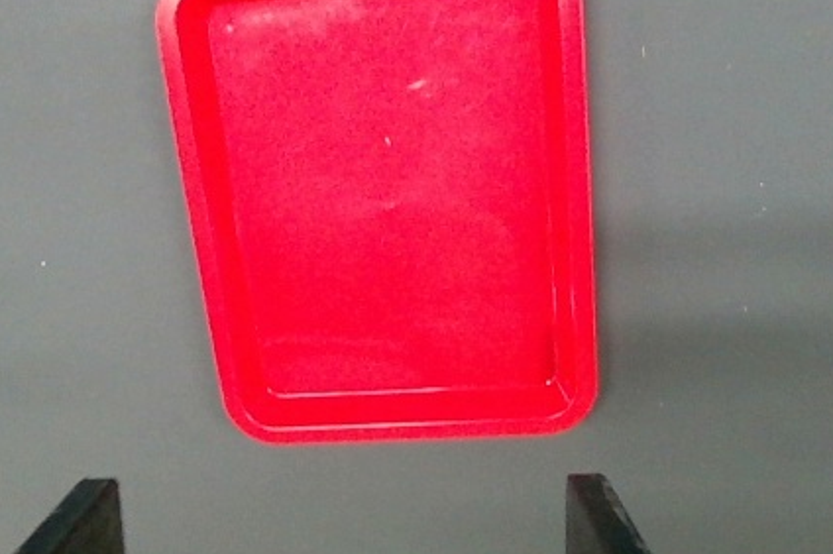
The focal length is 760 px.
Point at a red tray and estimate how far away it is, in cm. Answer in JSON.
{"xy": [389, 181], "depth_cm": 51.9}
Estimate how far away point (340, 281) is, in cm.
54.3
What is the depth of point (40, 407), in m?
0.60
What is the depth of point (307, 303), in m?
0.55
